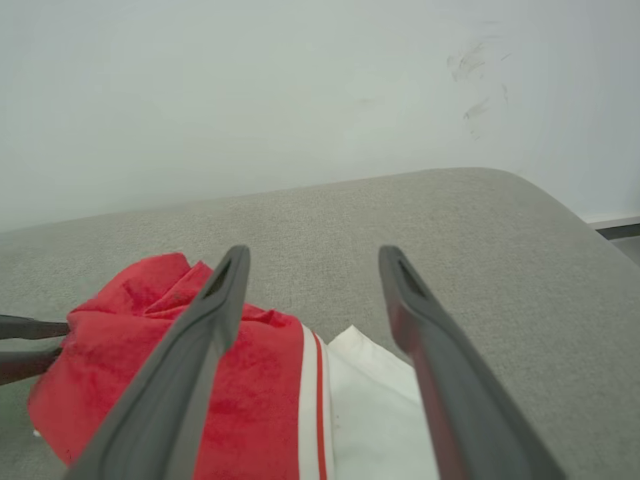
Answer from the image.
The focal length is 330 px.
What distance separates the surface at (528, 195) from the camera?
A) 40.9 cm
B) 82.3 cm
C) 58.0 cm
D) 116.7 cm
A)
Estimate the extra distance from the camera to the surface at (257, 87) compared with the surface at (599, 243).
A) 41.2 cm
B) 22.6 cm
B)
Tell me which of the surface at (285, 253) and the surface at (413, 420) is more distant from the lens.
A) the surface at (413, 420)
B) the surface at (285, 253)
B)
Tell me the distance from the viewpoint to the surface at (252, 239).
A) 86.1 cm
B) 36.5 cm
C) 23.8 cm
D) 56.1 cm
B)
